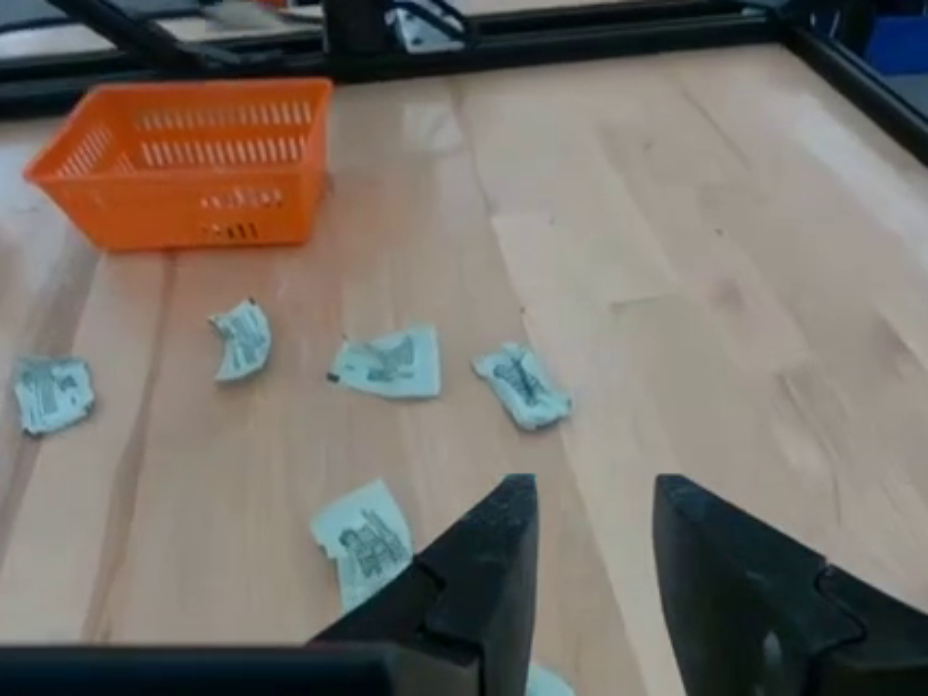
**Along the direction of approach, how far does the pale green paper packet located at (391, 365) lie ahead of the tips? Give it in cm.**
23.1

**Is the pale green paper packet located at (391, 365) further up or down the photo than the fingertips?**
up

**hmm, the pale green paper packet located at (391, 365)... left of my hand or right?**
left

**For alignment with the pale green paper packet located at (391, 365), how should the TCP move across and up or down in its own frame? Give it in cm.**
left: 7.6 and down: 5.6

